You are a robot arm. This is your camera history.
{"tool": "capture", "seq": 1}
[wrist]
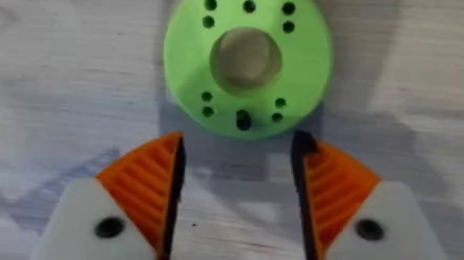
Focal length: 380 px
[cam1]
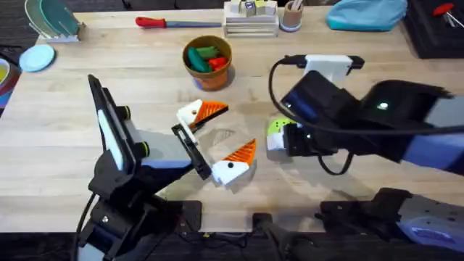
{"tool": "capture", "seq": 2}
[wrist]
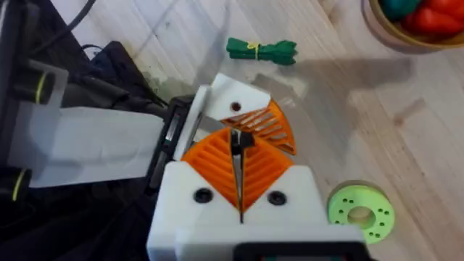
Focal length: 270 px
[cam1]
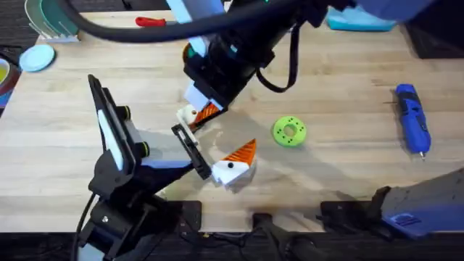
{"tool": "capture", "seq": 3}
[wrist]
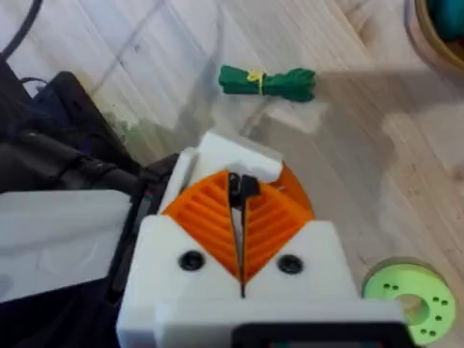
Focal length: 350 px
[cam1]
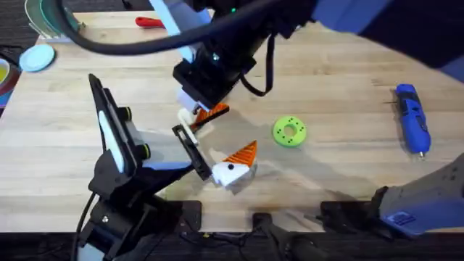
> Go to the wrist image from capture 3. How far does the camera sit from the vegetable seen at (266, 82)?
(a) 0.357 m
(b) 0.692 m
a
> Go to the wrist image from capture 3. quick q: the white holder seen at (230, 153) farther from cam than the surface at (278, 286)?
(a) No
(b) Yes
b
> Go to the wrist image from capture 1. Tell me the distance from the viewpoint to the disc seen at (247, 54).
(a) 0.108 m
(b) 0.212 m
b
